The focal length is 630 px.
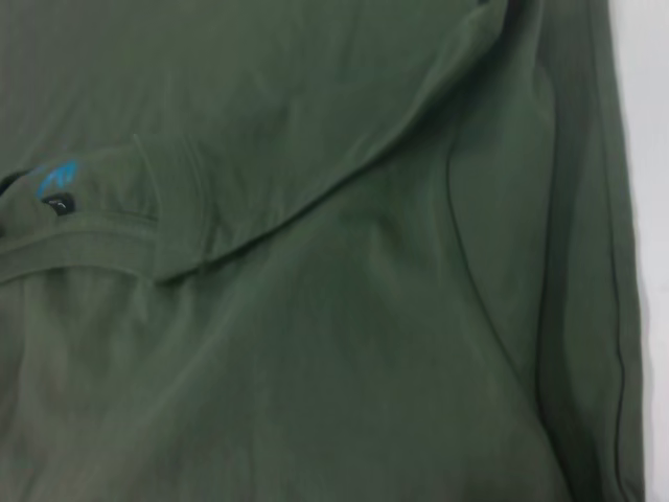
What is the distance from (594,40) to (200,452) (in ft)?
0.745

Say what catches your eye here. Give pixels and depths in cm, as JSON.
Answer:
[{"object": "label", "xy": [56, 180], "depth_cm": 34.2}, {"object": "shirt", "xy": [315, 293], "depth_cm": 26.2}]

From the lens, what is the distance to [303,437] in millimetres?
241

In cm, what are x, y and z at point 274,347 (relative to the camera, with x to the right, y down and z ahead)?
(-2.7, 3.9, 26.0)

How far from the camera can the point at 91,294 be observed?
32.3 cm

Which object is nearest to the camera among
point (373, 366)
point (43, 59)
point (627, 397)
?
point (627, 397)

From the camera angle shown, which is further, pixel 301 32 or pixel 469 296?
pixel 301 32

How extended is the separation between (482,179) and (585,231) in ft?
0.144

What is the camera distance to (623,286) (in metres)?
0.214

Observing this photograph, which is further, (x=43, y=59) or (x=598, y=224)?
(x=43, y=59)

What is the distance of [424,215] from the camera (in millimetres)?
254

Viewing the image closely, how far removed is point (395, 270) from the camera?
25.0 centimetres

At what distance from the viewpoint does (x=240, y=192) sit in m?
0.303

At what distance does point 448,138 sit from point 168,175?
0.488 ft

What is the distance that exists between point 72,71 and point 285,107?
0.583 ft

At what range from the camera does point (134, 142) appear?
34.1 cm

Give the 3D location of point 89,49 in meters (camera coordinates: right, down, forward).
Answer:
(-0.161, -0.131, 0.410)

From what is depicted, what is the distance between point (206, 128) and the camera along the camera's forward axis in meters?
0.332
